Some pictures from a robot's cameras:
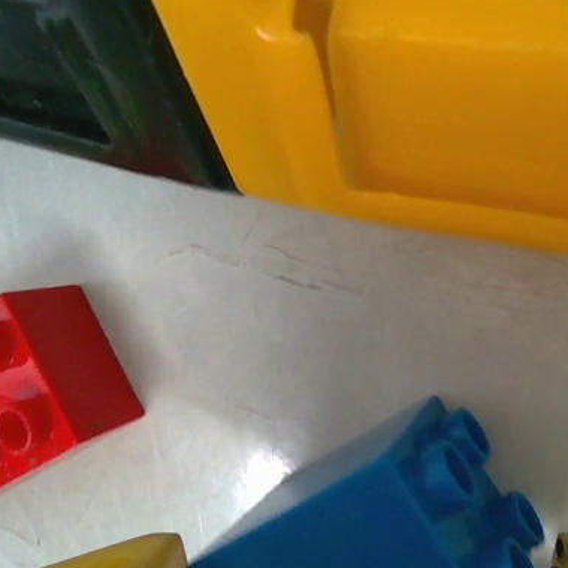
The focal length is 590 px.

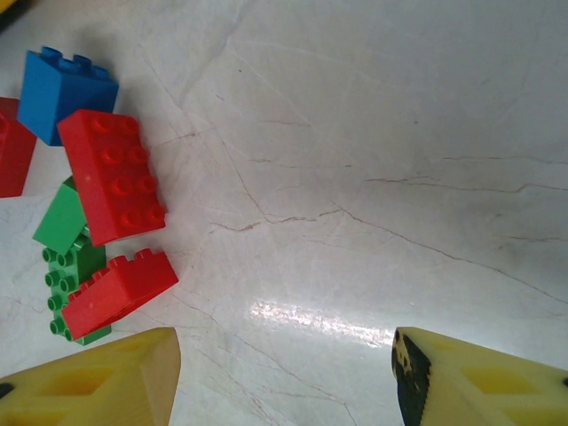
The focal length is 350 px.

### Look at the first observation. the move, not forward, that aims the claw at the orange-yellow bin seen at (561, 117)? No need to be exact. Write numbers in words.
One inch right, three inches up.

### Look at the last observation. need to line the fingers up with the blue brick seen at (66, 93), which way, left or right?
Left.

